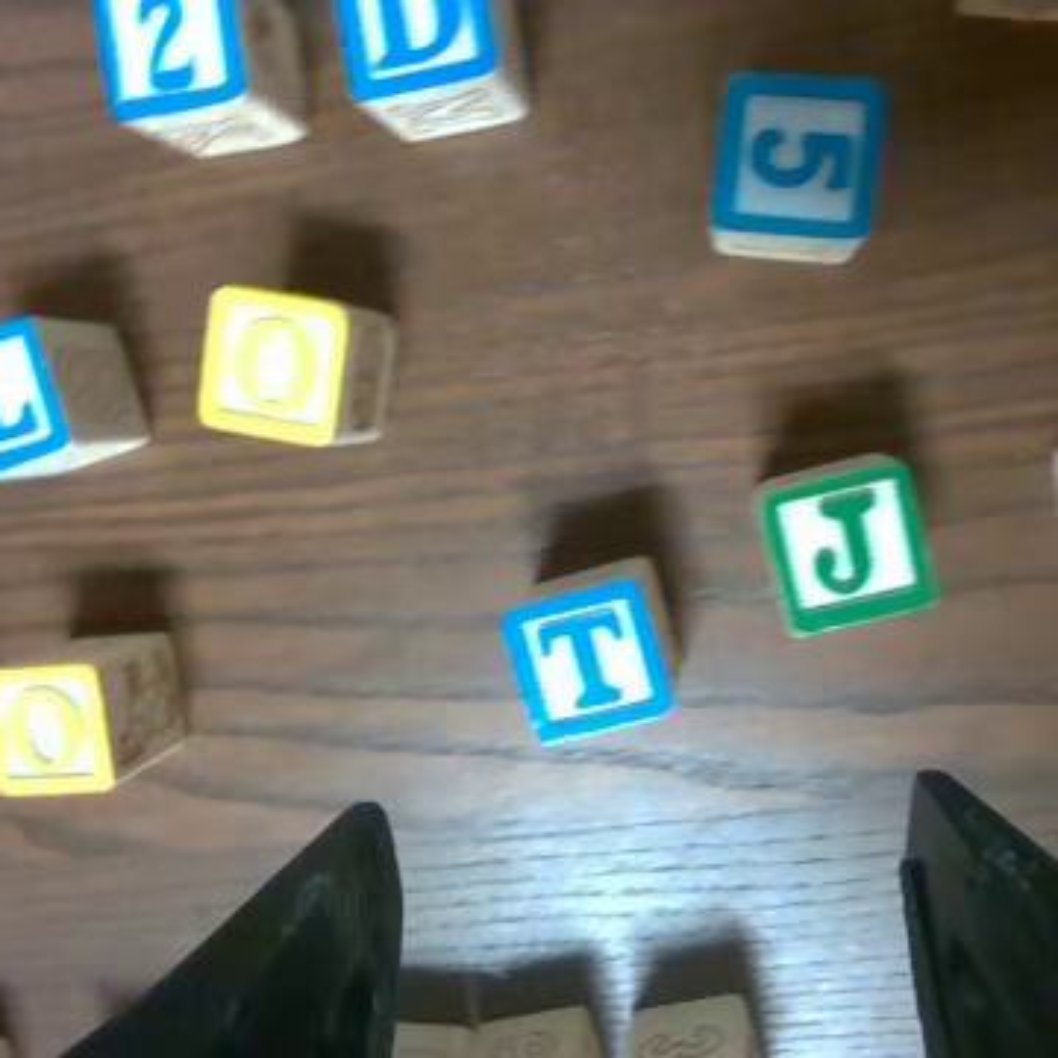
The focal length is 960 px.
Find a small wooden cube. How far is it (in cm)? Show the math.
Location: (83, 706)
Opposite edges: (70, 648), (99, 792)
Size in pixels = √((99 − 70)² + (792 − 648)²) = 147 px
True size ≈ 3.4 cm
Depth = focal length × true size / size in pixels = 960 × 3.4 / 147 = 22.2 cm
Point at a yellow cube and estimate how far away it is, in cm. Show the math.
Location: (298, 351)
Opposite edges: (205, 356), (388, 384)
Size in pixels = √((388 − 205)² + (384 − 356)²) = 185 px
True size ≈ 3.9 cm
Depth = focal length × true size / size in pixels = 960 × 3.9 / 185 = 20.2 cm
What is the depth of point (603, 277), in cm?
21.9
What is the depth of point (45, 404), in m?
0.21
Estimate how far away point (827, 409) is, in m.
0.22
